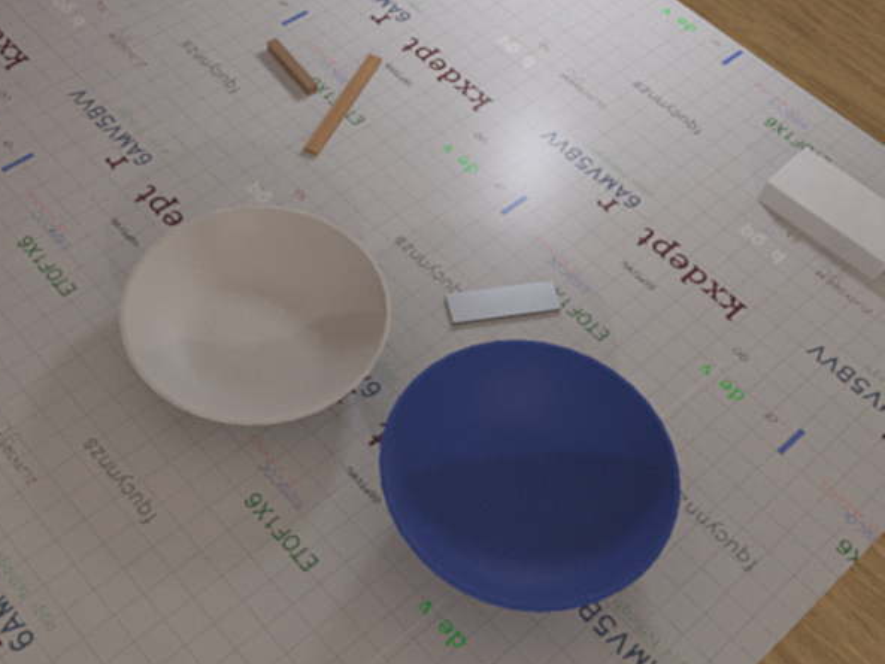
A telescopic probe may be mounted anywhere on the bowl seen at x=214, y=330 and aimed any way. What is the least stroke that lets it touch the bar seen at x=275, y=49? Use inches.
6.0
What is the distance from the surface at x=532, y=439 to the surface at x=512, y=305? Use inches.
4.3
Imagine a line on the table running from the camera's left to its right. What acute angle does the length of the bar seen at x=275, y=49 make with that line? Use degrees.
54
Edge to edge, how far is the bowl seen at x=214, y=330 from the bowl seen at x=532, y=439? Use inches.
1.4
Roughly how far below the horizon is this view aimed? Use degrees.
55
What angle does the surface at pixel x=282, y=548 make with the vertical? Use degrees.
90
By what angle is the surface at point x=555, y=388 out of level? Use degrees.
56
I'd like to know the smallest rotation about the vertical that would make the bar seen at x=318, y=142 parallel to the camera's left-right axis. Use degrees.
67
